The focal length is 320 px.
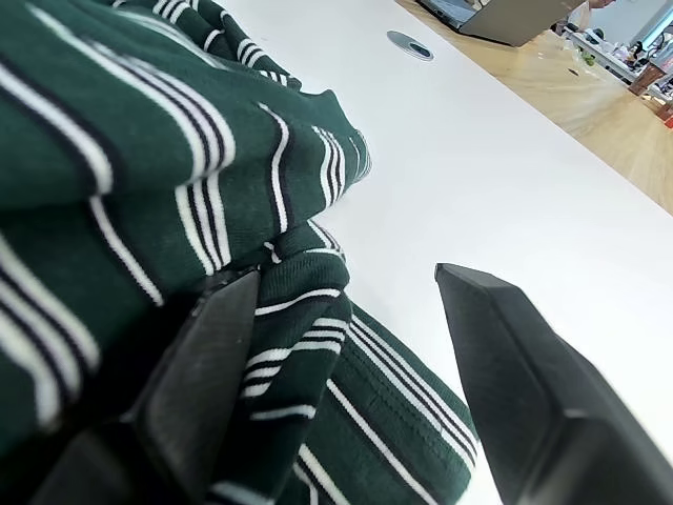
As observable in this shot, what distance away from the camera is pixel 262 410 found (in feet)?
0.264

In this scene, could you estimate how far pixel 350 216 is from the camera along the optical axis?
0.161m

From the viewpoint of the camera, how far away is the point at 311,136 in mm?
111

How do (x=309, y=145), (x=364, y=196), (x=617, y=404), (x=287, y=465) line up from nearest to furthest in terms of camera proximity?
(x=617, y=404) → (x=287, y=465) → (x=309, y=145) → (x=364, y=196)

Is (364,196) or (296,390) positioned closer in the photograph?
(296,390)

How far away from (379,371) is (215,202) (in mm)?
73

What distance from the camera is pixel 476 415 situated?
7.3 centimetres

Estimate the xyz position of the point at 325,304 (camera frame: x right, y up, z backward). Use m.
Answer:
(-0.005, -0.012, -0.102)

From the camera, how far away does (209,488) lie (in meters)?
0.069

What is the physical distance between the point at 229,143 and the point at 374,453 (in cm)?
9.2

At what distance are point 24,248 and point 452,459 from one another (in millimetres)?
117

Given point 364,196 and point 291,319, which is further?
point 364,196

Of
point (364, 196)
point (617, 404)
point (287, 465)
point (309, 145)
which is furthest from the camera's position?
point (364, 196)

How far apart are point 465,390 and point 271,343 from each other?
5.2cm

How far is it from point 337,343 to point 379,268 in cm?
5.5

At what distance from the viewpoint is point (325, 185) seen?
126mm

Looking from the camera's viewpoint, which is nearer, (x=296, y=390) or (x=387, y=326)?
(x=296, y=390)

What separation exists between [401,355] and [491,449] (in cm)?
4.7

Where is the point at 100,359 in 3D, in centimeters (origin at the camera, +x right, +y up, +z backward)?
(-5.2, -2.0, -6.9)

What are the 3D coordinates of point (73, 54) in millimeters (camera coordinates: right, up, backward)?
(-52, 41, -61)

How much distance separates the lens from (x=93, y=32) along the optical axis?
6.8cm

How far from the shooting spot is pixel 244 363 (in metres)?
0.084

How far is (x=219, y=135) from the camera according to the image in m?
0.076
